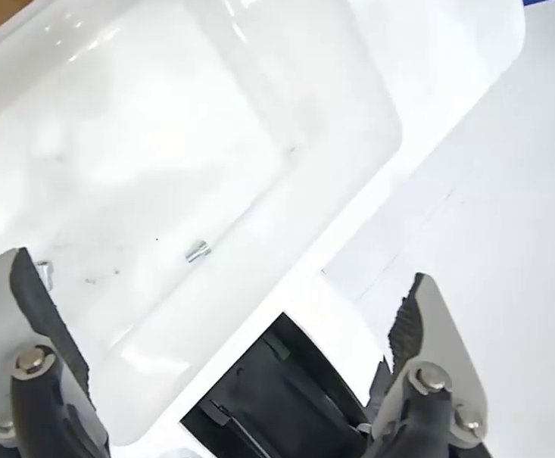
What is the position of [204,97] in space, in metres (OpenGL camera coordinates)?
(-0.059, 0.106, -0.296)

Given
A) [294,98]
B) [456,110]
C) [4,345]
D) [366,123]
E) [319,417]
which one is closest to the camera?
[4,345]

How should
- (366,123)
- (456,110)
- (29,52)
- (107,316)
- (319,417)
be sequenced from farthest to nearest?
(319,417) → (456,110) → (366,123) → (107,316) → (29,52)

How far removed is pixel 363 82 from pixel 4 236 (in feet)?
1.151

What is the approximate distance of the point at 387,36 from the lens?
1.307 feet

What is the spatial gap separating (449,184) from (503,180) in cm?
38.4

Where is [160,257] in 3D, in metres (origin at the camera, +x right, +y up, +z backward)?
(-0.096, -0.023, -0.290)

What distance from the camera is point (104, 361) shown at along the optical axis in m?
0.273

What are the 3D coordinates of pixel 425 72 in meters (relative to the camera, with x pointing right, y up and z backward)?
(0.165, 0.175, -0.438)

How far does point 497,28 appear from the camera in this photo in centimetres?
50.4

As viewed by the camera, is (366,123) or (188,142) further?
(366,123)

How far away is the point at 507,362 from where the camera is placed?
2047 mm

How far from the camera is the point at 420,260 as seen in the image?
1517 millimetres

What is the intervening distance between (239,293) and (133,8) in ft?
0.795

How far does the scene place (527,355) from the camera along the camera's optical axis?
216.0 cm

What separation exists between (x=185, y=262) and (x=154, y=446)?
0.178 meters

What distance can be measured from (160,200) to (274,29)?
7.01 inches

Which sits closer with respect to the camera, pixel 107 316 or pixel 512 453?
pixel 107 316

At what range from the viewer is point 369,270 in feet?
4.499

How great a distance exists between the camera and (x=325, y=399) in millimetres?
819

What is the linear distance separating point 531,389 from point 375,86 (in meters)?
2.634

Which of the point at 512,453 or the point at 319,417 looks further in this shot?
the point at 512,453

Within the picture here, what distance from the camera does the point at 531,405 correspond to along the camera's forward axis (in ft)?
7.616
